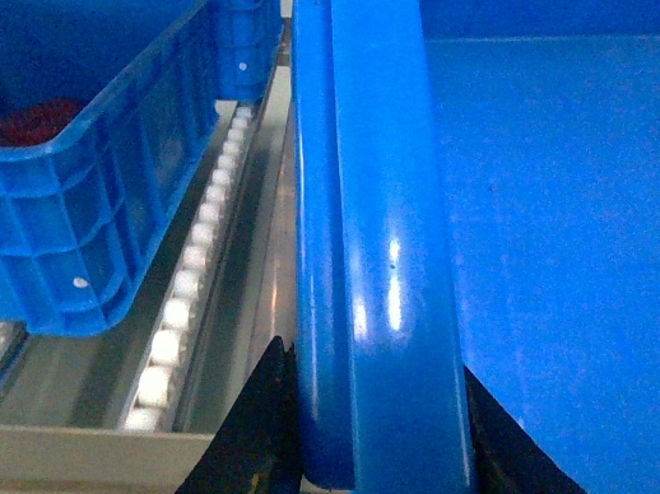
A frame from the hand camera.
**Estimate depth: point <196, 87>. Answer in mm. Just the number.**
601

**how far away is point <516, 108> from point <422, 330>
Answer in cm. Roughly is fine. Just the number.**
24

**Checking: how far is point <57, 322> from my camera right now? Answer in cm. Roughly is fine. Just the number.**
39

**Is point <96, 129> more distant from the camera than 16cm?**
yep

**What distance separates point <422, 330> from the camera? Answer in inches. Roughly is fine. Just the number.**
3

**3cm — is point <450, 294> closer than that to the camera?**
nope

